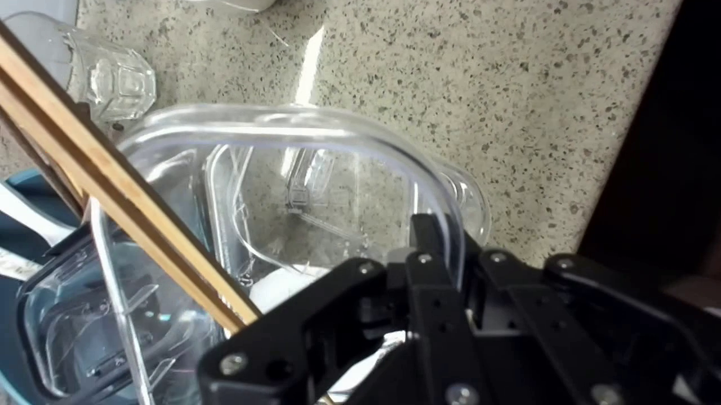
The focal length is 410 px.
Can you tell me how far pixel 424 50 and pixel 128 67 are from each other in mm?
264

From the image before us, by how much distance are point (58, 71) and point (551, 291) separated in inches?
15.20

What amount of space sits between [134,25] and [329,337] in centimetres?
41.0

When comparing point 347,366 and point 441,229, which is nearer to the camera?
point 347,366

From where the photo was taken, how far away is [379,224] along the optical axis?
0.392m

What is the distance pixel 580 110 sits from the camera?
345mm

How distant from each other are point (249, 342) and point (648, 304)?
97 millimetres

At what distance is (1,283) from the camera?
0.365 metres

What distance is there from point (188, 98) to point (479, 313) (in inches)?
14.41

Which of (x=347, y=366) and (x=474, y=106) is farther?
(x=474, y=106)

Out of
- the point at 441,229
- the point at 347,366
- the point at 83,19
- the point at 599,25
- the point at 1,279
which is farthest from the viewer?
the point at 83,19

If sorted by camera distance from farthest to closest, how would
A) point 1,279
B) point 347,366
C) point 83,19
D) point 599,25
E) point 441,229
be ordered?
point 83,19, point 1,279, point 599,25, point 441,229, point 347,366

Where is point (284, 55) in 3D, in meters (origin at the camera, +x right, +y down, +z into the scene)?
(-0.072, -0.135, 0.377)

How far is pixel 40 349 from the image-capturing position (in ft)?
1.247

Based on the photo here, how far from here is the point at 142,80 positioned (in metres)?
0.388

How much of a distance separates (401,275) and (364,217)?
0.269 metres

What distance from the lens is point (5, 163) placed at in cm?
45.3

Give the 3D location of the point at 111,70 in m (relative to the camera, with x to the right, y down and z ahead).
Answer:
(-0.216, -0.115, 0.356)

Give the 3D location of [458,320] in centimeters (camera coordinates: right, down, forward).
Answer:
(2.1, 2.6, 9.2)

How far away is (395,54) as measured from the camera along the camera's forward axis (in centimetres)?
36.1

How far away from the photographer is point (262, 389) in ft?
0.273

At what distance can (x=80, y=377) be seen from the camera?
1.287 ft

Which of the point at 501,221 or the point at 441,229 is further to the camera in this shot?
the point at 501,221
